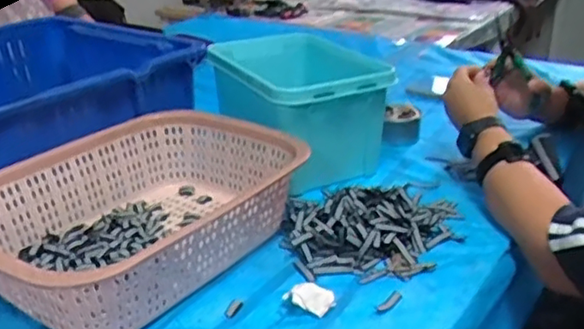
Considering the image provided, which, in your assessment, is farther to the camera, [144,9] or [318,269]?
[144,9]

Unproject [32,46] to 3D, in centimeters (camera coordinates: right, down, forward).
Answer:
(-46.8, -21.2, 112.4)

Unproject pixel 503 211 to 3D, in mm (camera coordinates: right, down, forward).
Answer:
(247, 55, 731)

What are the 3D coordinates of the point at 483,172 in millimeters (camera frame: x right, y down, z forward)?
(234, 10, 763)

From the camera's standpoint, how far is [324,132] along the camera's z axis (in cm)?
81.1

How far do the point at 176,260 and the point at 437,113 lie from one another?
576mm

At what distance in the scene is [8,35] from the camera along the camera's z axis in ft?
3.594

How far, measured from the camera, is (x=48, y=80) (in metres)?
1.153

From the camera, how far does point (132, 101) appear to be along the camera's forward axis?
2.821 ft

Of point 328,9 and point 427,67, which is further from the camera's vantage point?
point 328,9

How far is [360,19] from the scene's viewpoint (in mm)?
1648

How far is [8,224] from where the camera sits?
0.704m

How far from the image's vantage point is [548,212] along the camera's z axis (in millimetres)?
671

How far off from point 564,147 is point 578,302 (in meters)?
0.377

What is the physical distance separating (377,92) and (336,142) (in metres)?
0.085

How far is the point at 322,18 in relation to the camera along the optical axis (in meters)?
1.703

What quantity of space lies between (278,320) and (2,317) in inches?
11.08

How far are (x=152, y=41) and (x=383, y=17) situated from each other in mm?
782

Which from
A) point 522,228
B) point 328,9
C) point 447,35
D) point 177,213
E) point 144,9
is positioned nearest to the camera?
point 522,228

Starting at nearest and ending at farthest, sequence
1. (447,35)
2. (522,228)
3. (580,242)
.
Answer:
(580,242), (522,228), (447,35)

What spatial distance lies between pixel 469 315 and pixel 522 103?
400 millimetres

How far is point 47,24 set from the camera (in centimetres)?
113.0
